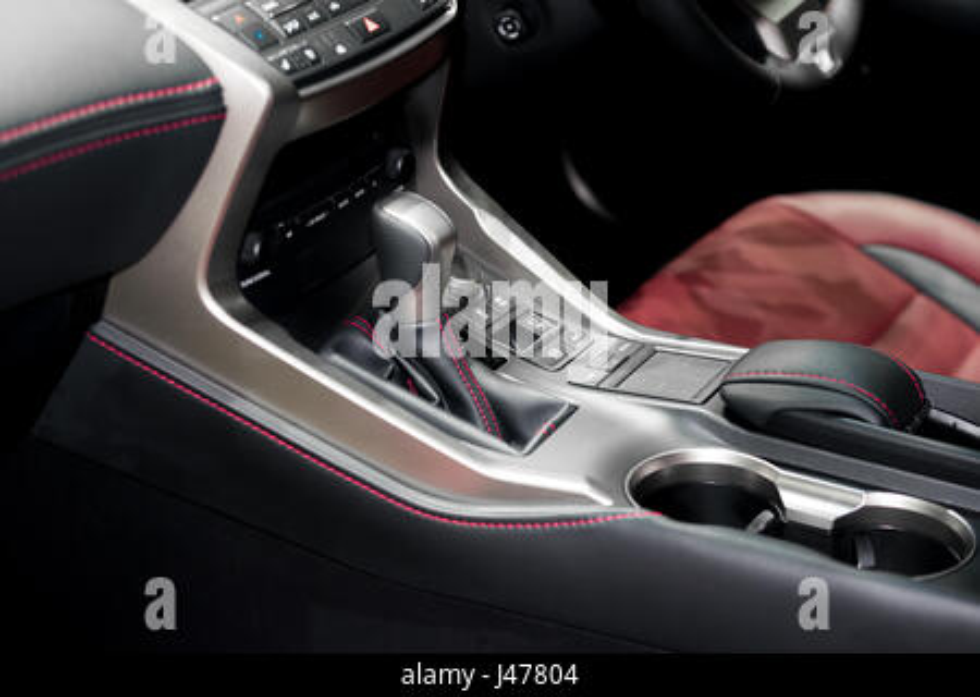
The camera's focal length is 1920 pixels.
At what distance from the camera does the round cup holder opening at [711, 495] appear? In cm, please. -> 101.6 cm
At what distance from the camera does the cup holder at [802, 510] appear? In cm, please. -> 99.5 cm
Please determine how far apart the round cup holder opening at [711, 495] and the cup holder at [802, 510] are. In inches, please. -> 2.0 in
